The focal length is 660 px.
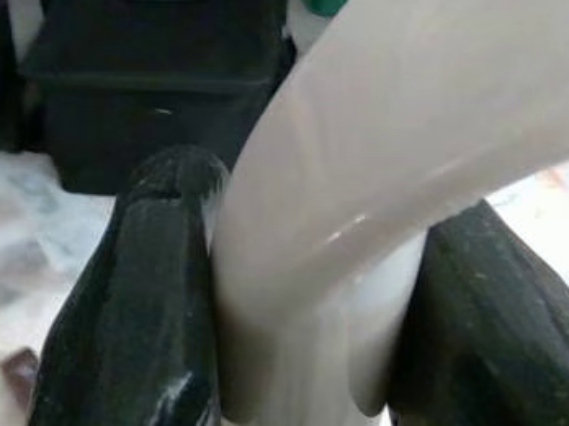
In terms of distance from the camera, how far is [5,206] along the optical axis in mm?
992

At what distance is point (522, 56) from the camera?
0.08 metres

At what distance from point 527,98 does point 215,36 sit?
35.45 inches

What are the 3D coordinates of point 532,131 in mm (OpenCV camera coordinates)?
(29, -10, 82)

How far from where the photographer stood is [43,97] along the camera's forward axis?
0.88 m

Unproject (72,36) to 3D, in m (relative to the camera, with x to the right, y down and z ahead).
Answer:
(-0.304, -0.255, 0.918)

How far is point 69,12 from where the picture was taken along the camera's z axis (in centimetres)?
96.9

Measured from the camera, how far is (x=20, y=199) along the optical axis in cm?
100.5

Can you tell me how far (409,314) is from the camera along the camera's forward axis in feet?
0.23

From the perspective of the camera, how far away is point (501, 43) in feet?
0.27

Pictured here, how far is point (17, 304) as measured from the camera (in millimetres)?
888

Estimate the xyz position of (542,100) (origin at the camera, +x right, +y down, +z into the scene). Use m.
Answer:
(0.029, -0.013, 0.080)

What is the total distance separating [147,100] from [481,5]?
82.9 centimetres

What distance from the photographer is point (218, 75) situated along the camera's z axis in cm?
87.0

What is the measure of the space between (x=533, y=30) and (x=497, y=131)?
0.01m
